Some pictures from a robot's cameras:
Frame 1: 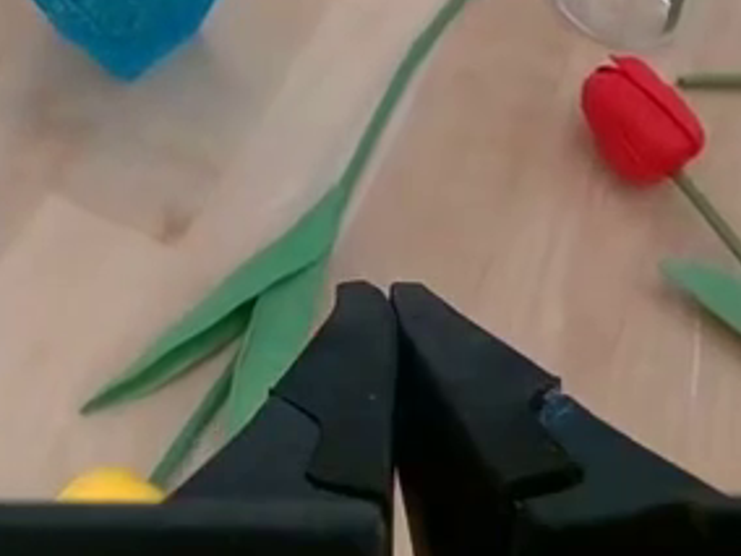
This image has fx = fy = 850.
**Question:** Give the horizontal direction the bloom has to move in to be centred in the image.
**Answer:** Left

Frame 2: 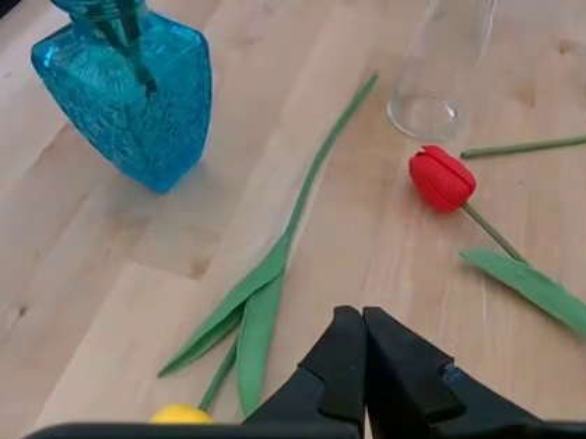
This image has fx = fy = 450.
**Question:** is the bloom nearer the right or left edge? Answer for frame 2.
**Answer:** Right

